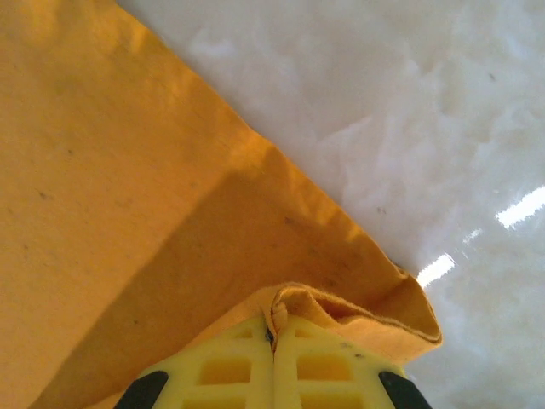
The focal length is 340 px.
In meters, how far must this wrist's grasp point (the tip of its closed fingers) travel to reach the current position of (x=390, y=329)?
0.05

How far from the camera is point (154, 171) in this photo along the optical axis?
15.6cm

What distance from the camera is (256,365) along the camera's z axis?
6.6 centimetres

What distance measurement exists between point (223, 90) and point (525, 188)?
0.12m

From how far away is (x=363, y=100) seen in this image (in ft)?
0.42

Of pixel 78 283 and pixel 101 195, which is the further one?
pixel 78 283

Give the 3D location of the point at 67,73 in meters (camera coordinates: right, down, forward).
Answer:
(-0.092, -0.060, 0.148)

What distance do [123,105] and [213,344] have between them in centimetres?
11.9

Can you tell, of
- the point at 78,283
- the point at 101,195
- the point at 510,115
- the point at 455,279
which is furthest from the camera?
the point at 78,283

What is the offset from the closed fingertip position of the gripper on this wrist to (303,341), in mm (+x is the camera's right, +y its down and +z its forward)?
(6, -5, -18)

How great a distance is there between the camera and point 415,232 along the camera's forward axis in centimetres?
14.1

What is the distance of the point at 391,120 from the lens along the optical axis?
129mm

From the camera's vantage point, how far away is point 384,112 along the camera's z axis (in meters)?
0.13

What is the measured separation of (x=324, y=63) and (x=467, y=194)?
0.08 metres

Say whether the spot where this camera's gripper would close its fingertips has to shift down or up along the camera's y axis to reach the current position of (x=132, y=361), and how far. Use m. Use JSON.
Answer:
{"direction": "down", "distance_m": 0.057}

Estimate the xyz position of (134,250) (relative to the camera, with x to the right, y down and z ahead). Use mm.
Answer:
(-72, 22, 174)

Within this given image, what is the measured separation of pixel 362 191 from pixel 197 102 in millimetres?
79

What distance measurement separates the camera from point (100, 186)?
0.543ft

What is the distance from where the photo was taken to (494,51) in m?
0.11

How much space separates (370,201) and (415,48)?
59mm

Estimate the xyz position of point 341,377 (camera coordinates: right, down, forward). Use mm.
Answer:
(14, 36, 70)

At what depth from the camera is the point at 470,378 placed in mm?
160

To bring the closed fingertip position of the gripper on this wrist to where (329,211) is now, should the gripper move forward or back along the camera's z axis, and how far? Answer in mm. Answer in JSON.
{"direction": "forward", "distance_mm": 50}

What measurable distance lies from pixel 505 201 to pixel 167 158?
143mm

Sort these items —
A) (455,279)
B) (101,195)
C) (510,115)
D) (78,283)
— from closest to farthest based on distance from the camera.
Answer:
(510,115) → (455,279) → (101,195) → (78,283)

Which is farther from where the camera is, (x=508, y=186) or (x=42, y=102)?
(x=42, y=102)

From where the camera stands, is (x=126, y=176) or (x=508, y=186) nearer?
(x=508, y=186)
